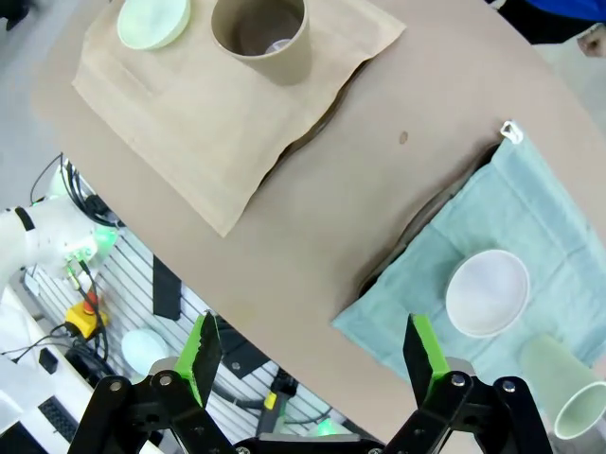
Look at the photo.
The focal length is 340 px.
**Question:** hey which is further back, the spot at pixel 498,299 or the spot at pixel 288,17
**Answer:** the spot at pixel 498,299

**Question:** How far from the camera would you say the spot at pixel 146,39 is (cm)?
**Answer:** approx. 39 centimetres

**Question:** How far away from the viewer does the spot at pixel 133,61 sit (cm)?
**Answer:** approx. 43 centimetres

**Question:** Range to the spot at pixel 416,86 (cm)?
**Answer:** approx. 39 centimetres

